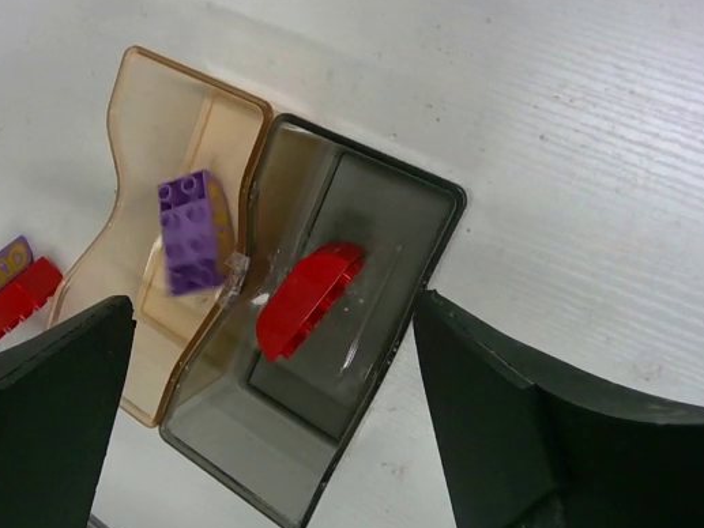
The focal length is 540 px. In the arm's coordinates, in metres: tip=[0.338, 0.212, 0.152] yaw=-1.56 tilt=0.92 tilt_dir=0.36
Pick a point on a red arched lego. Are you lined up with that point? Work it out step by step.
Red arched lego: at (309, 300)
Where the gripper would land if lowered vertically: (386, 267)
Gap right in the image ~ -0.026 m
Gap up in the image ~ -0.013 m
Image right, in the arm's axes = (cos(yaw), sin(yaw)) = (cos(-1.56), sin(-1.56)) = (0.011, -1.000)
Image up, in the arm's axes = (-sin(yaw), cos(yaw)) = (1.000, 0.011)
Move = gap right * image right + gap up * image up = -0.026 * (0.011, -1.000) + (-0.013) * (1.000, 0.011) = (-0.013, 0.026) m
Target = tip + move = (0.338, 0.212) + (-0.013, 0.026) = (0.325, 0.238) m
Length of the move = sqrt((-0.013)**2 + 0.026**2) = 0.029 m
Lined up (within 0.02 m)? 0.029 >= 0.02, so no
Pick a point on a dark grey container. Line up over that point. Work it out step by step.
Dark grey container: at (365, 338)
Where the gripper would land if lowered vertically: (386, 267)
Gap right in the image ~ -0.011 m
Gap up in the image ~ -0.036 m
Image right, in the arm's axes = (cos(yaw), sin(yaw)) = (cos(-1.56), sin(-1.56)) = (0.011, -1.000)
Image up, in the arm's axes = (-sin(yaw), cos(yaw)) = (1.000, 0.011)
Move = gap right * image right + gap up * image up = -0.011 * (0.011, -1.000) + (-0.036) * (1.000, 0.011) = (-0.036, 0.011) m
Target = tip + move = (0.338, 0.212) + (-0.036, 0.011) = (0.302, 0.223) m
Length of the move = sqrt((-0.036)**2 + 0.011**2) = 0.038 m
Already lined up (within 0.02 m)? 0.038 >= 0.02, so no
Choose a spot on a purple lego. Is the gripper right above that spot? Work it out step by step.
Purple lego: at (187, 232)
Where the gripper would land if lowered vertically: (386, 267)
Gap right in the image ~ -0.099 m
Gap up in the image ~ 0.018 m
Image right, in the arm's axes = (cos(yaw), sin(yaw)) = (cos(-1.56), sin(-1.56)) = (0.011, -1.000)
Image up, in the arm's axes = (-sin(yaw), cos(yaw)) = (1.000, 0.011)
Move = gap right * image right + gap up * image up = -0.099 * (0.011, -1.000) + 0.018 * (1.000, 0.011) = (0.017, 0.099) m
Target = tip + move = (0.338, 0.212) + (0.017, 0.099) = (0.355, 0.311) m
Length of the move = sqrt(0.017**2 + 0.099**2) = 0.100 m
Lined up (within 0.02 m)? 0.100 >= 0.02, so no
